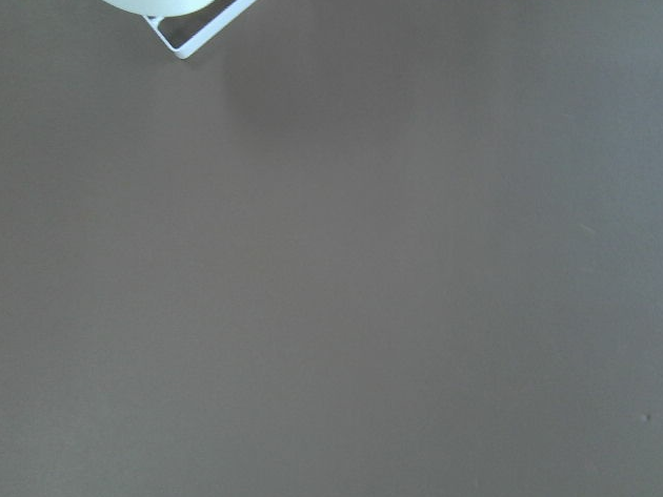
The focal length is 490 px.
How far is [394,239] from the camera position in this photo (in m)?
0.246

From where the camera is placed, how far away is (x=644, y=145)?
248 mm

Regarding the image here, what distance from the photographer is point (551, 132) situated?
0.812 ft

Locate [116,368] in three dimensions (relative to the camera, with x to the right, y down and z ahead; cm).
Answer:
(-10.8, 6.0, 24.7)

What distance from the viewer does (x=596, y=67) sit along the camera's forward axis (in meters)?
0.250

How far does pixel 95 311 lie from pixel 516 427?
220 mm

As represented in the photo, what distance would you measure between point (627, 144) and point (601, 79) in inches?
1.42

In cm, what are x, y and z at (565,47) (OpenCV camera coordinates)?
(12.0, -10.3, 25.0)

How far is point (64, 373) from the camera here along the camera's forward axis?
0.246 meters

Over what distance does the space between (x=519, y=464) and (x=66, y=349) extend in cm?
23.6

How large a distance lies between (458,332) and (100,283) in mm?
182

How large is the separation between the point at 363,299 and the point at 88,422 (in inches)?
5.98

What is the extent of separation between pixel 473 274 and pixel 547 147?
75mm

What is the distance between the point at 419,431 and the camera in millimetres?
247

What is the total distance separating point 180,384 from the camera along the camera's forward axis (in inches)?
9.73

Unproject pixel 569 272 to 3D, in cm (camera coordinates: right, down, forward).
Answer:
(12.1, 1.2, 24.7)

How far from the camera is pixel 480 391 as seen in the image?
0.248m

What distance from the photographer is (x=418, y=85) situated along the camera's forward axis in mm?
247
